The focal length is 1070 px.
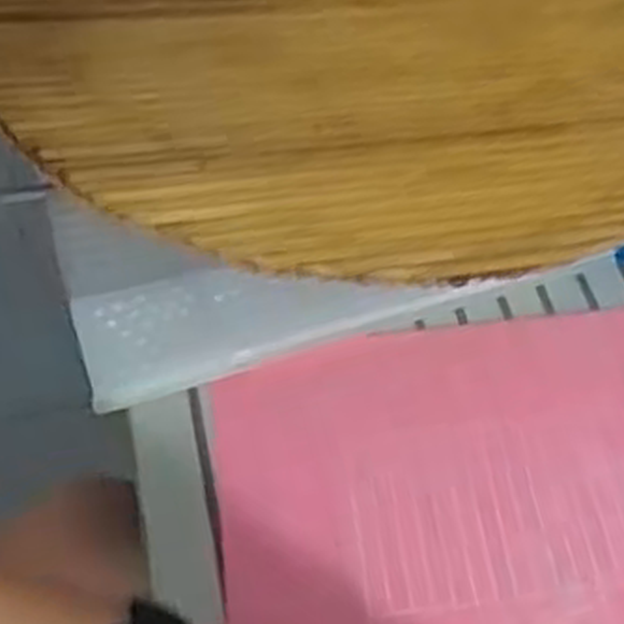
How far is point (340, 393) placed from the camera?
537mm

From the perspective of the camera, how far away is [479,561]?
49.6 centimetres

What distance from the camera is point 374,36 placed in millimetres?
516

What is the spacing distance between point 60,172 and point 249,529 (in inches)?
7.12

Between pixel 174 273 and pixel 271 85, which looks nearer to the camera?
pixel 271 85

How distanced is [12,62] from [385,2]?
0.601 ft

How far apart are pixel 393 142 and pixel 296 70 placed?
0.208 feet

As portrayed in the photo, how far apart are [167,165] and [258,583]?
7.49 inches

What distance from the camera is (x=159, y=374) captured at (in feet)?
1.763

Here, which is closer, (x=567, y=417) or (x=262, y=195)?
(x=262, y=195)

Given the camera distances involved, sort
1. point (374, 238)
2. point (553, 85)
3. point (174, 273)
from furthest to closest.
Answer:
1. point (174, 273)
2. point (553, 85)
3. point (374, 238)

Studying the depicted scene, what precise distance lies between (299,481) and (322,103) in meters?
0.176

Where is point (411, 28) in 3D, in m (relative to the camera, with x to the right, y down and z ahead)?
(0.050, -0.141, 0.522)

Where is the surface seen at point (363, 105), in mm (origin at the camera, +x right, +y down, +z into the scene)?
(24, -95, 488)

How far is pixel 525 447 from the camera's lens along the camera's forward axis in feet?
1.719

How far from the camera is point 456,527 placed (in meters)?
0.503

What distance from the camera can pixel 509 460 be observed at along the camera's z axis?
1.709 ft

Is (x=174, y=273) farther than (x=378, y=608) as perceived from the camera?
Yes

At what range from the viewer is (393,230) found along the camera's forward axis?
452mm

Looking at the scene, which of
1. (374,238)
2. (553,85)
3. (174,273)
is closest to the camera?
(374,238)

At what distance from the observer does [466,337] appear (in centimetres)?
56.0

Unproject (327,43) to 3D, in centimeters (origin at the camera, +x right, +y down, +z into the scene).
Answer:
(0.8, -13.0, 51.2)

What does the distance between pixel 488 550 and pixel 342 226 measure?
167 millimetres
